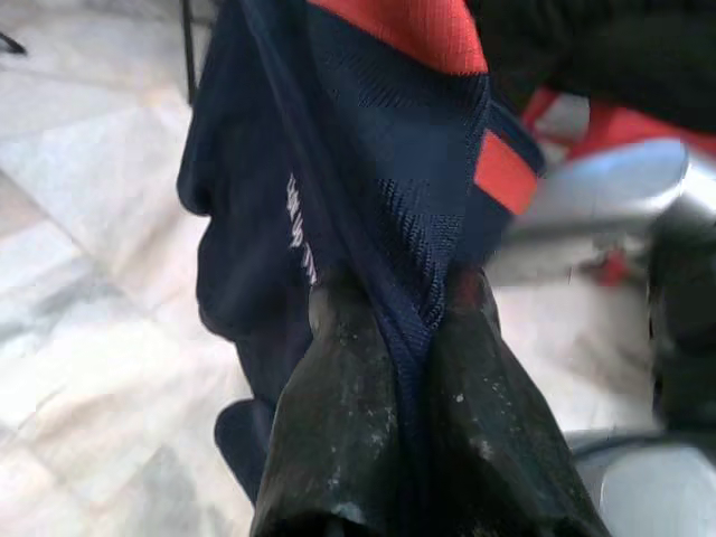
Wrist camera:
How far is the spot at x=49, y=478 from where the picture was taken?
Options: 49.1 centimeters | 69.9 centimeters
69.9 centimeters
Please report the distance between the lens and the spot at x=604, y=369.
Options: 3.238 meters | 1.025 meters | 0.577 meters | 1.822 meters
1.025 meters
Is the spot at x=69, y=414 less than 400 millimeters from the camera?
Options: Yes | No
No
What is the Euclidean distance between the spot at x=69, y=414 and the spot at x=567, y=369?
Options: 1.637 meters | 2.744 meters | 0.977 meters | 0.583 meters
0.977 meters
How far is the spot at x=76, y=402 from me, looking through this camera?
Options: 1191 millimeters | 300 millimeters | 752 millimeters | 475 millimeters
752 millimeters
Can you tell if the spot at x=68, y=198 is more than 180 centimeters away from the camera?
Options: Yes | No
No
